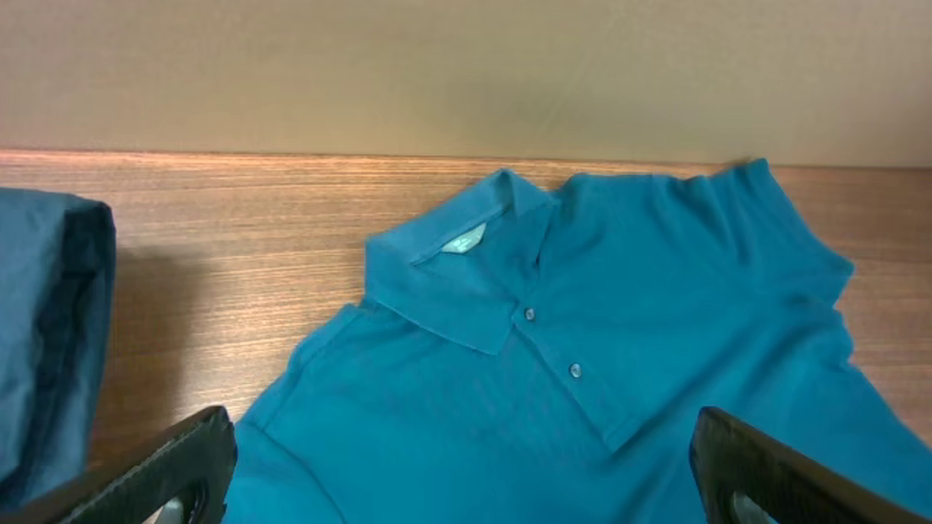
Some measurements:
the sleeve at pixel (277, 494) lateral displacement from the fingertips (centimeters) = left 13
Wrist-cam up/down from the gripper axis toward the sleeve at pixel (277, 494) = down
sideways alignment to the shirt at pixel (490, 399) (centimeters) = right 2
the shirt at pixel (490, 399) approach depth from the gripper tips (centimeters) = 22
distance from fingertips to the collar at pixel (463, 312) (centimeters) = 30
